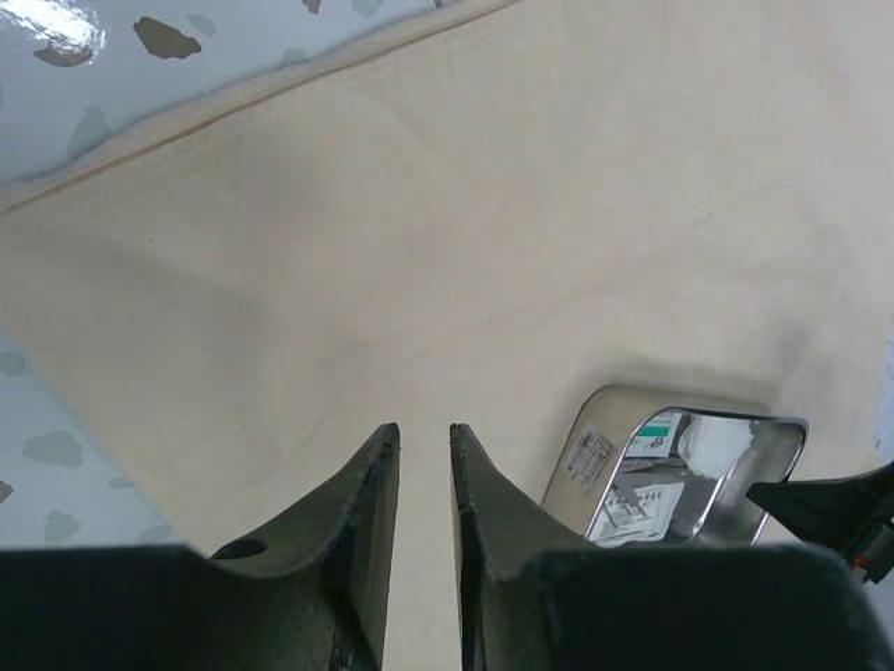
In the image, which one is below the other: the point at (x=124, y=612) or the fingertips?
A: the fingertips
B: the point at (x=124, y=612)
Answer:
B
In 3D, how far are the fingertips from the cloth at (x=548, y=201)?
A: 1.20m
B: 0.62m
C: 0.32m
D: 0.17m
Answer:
D
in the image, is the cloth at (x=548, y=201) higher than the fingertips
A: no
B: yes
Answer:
B
